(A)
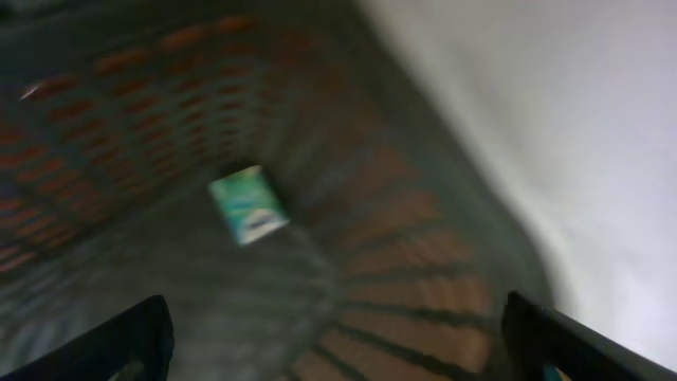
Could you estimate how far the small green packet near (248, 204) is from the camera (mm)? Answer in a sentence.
Measured from the camera, the small green packet near (248, 204) is 388 mm away.
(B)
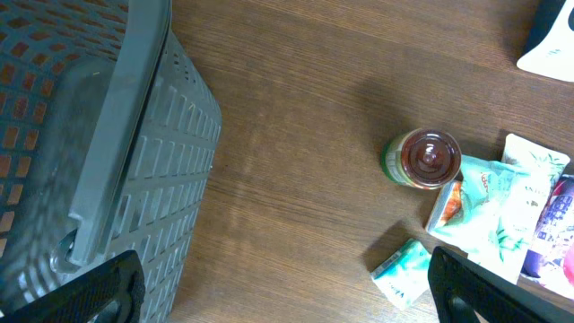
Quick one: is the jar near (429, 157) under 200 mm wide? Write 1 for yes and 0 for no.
1
